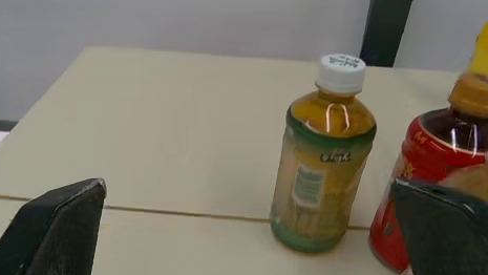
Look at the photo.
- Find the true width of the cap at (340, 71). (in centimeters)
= 2.7
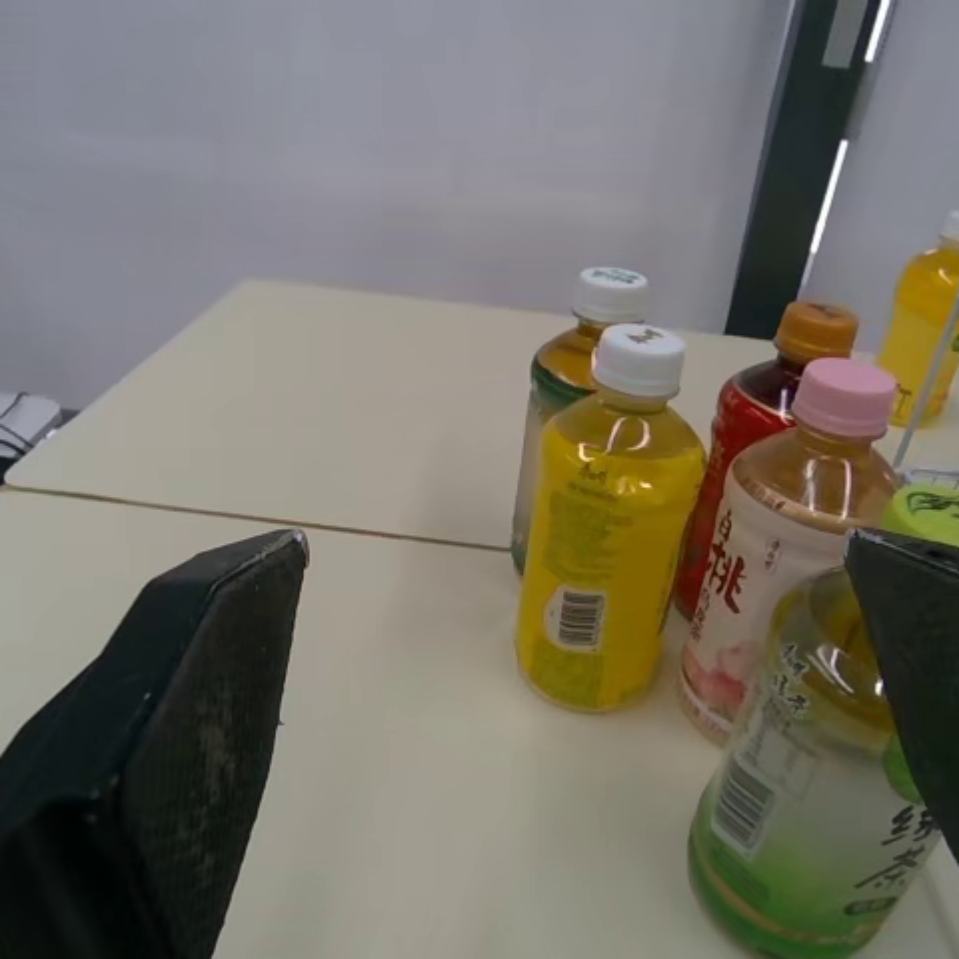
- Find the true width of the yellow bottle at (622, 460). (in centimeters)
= 5.4
